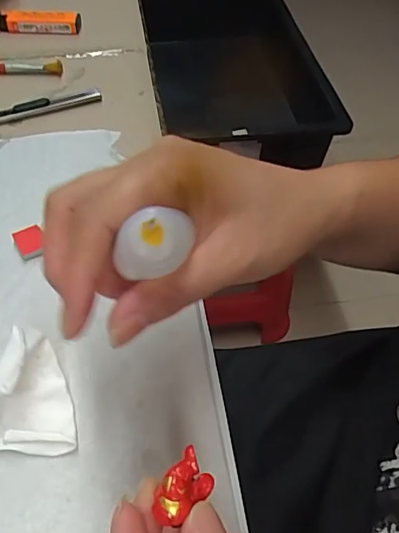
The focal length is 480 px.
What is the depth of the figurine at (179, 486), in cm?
15.4
